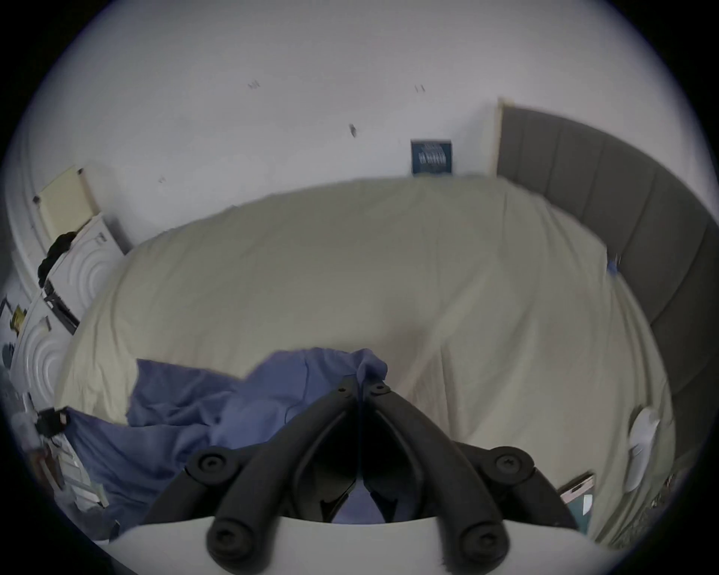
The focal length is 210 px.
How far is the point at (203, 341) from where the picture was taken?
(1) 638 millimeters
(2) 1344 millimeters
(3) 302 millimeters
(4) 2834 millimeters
3
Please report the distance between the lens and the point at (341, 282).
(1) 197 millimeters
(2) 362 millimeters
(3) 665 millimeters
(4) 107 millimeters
2
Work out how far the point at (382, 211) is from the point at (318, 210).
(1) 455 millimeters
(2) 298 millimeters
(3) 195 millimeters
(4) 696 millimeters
3
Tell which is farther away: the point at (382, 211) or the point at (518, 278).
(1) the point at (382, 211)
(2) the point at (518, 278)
1
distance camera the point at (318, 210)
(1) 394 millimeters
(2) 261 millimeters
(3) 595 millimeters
3
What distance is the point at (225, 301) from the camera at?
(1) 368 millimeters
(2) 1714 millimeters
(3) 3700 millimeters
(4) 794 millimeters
1
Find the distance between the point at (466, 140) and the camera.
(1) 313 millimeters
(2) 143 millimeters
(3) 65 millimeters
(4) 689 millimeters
4
